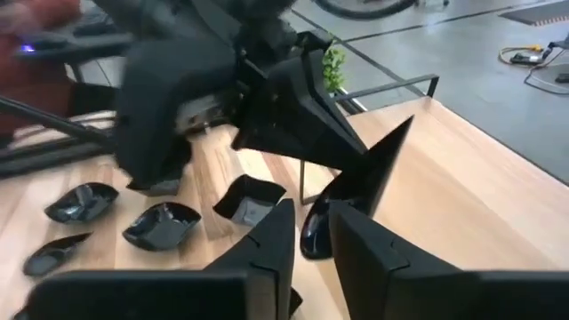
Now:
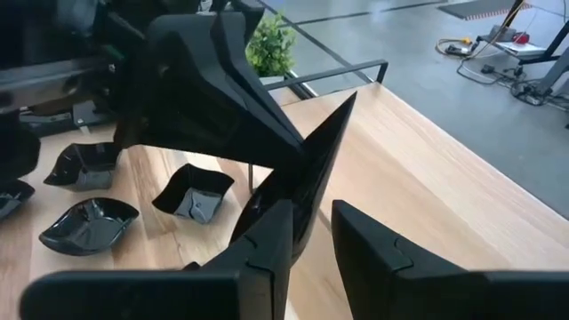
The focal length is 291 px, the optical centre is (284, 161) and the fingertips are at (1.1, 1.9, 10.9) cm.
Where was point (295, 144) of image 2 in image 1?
[362, 152]
